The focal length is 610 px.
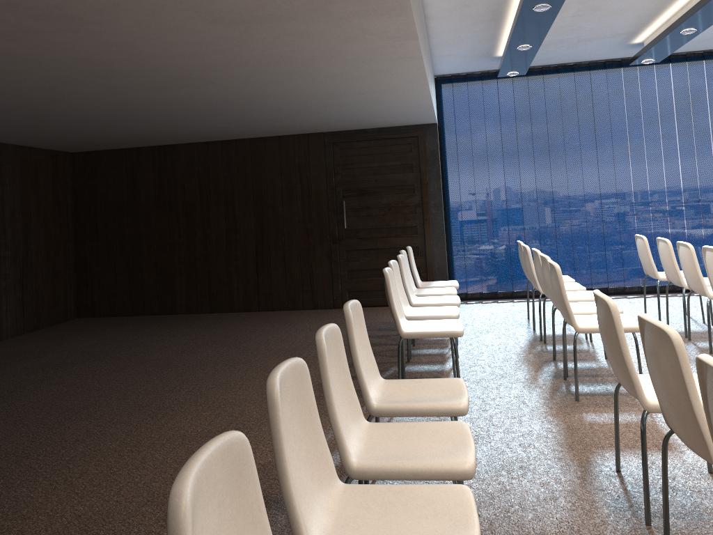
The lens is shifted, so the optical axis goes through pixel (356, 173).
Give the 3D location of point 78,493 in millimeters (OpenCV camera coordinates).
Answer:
(-1398, 1609, 3066)

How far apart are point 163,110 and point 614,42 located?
17.2 feet

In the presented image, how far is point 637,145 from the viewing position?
8.12 meters

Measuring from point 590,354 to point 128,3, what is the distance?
176 inches

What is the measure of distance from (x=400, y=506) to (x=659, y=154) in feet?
24.6

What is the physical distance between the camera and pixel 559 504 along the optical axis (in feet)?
8.74

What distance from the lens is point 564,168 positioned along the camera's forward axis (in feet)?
27.1

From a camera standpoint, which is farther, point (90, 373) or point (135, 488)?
point (90, 373)

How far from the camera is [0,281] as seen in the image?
755 centimetres

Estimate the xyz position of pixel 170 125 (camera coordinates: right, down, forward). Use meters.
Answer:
(-2.17, -0.56, 7.13)

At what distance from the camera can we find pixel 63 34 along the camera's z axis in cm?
356

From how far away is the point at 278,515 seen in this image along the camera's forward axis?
2722 mm

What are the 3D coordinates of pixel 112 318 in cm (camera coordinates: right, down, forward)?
(-350, 209, 876)

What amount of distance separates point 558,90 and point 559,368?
4.57 metres

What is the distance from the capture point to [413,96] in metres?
6.24

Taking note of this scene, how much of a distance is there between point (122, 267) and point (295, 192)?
2824 millimetres

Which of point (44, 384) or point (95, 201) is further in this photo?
point (95, 201)

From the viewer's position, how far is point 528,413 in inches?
151

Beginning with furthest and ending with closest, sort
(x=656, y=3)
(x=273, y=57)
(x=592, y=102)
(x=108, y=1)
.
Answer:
(x=592, y=102), (x=656, y=3), (x=273, y=57), (x=108, y=1)

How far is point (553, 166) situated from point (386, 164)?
2.27 m

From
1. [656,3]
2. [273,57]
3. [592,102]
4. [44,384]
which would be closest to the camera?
[273,57]

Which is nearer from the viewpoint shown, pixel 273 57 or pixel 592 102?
pixel 273 57

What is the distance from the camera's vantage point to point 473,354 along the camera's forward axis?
17.8 ft
